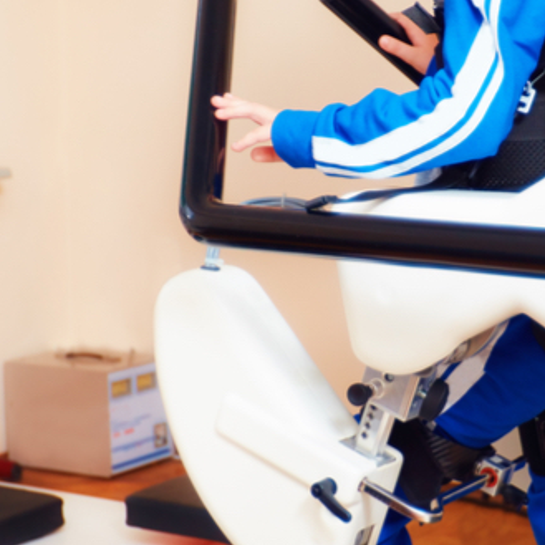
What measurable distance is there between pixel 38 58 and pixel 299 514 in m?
2.60

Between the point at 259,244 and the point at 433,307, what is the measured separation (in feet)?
0.78

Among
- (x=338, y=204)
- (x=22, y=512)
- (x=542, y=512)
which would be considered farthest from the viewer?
(x=22, y=512)

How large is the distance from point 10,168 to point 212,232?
2.57 meters

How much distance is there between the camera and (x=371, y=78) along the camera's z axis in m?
3.42

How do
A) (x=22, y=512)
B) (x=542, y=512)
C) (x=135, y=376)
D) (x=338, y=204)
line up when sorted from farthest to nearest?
(x=135, y=376)
(x=22, y=512)
(x=542, y=512)
(x=338, y=204)

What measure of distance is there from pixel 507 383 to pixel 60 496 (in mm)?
1152

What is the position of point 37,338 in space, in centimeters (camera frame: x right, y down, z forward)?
(-68, 19, 395)

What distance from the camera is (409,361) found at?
4.87 feet

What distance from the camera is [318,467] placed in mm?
1546

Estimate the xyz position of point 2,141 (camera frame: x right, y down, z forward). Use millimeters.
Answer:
(-748, -363, 3801)

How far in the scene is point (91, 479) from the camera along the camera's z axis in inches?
143

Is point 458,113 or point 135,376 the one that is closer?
point 458,113

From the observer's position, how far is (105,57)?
3918mm

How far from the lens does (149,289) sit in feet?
12.8

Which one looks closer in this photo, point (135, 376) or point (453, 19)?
point (453, 19)

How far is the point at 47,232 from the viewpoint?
397 cm

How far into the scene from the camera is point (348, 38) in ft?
11.4

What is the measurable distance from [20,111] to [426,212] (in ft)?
8.44

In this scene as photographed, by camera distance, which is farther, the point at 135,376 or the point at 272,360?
the point at 135,376

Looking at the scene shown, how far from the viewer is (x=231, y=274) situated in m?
1.69

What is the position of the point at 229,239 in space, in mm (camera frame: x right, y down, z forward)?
(-42, -32, 1329)

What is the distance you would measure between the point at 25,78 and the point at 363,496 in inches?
101
